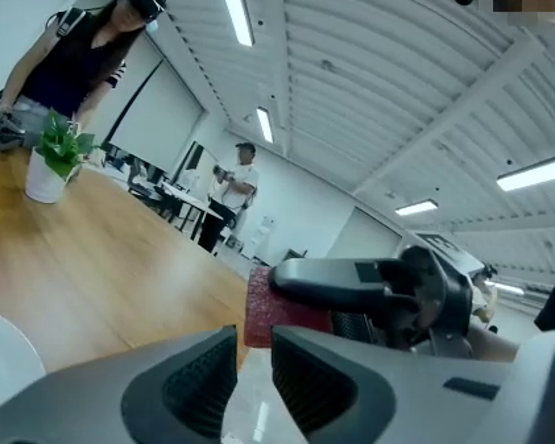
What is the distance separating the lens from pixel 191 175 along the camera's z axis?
3.738 meters

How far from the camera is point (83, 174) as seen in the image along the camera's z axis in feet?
1.946

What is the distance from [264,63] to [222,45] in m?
0.737

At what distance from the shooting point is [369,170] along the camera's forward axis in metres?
3.773

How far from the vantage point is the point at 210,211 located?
7.704ft

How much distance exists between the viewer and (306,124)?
11.428ft

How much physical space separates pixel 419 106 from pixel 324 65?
1202 mm

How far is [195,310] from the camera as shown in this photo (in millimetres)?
351

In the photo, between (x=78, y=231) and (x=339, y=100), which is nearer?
(x=78, y=231)

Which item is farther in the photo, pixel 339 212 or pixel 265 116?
pixel 339 212

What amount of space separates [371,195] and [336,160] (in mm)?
1262

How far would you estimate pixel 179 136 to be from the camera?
379.8cm

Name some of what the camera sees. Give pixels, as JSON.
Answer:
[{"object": "meat", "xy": [274, 308]}, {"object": "person", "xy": [85, 53]}, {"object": "potted plant", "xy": [58, 158]}]

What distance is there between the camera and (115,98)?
7.225 feet

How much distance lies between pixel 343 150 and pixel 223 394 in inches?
159.86

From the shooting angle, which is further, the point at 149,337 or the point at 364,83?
the point at 364,83

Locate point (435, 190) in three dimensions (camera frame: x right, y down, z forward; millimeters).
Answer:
(2702, -538, 2939)

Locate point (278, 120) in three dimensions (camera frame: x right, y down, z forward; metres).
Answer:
(0.054, -1.984, 3.636)
